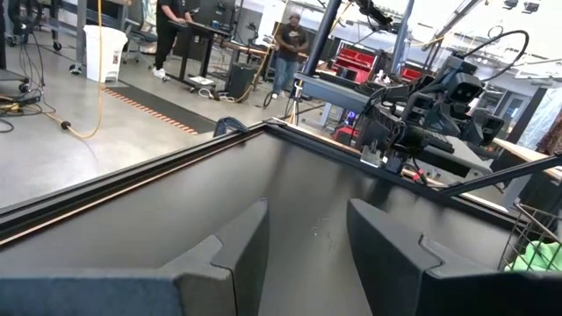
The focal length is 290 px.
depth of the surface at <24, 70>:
295.1 cm
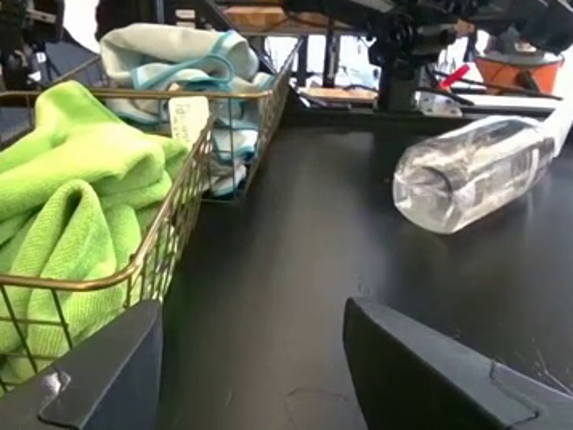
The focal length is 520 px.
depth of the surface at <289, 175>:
61.2 cm
